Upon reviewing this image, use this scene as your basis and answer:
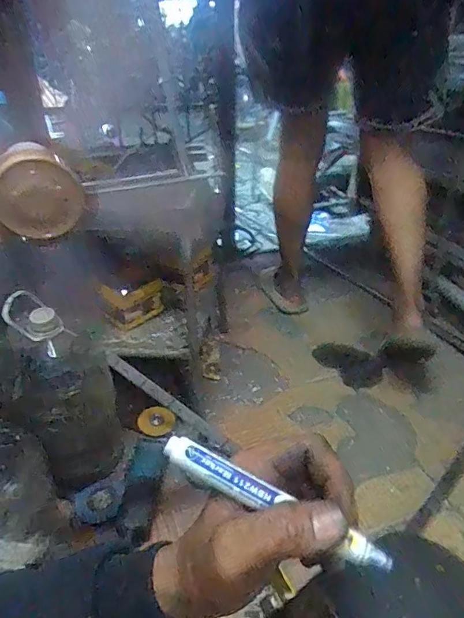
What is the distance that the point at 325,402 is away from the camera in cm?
110.3

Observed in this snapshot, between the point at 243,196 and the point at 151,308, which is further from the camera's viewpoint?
the point at 243,196

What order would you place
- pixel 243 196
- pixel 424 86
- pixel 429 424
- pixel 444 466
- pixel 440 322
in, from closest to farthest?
pixel 444 466, pixel 429 424, pixel 424 86, pixel 440 322, pixel 243 196

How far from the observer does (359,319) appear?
1.655 meters

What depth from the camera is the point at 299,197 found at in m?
1.428

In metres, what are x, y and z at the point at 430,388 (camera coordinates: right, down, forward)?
(0.503, 0.202, 1.118)

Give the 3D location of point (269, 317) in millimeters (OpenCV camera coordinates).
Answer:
(120, 29, 1418)

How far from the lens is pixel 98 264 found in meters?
0.840

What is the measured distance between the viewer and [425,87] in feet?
3.757

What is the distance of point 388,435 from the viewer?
100.3 cm

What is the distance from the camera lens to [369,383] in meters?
1.161

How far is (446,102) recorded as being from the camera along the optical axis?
1.181 metres

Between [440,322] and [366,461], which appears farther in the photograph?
[440,322]

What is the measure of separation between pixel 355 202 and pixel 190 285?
196.7cm

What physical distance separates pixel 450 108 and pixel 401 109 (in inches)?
5.37

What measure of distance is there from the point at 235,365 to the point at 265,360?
3.65 inches

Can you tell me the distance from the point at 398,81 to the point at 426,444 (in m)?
0.896

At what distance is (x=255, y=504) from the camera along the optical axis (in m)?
0.228

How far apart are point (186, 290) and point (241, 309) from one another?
0.446m

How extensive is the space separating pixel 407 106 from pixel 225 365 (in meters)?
0.851

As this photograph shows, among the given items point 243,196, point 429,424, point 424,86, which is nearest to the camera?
point 429,424

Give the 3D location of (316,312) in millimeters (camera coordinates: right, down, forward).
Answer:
(316, 14, 1645)
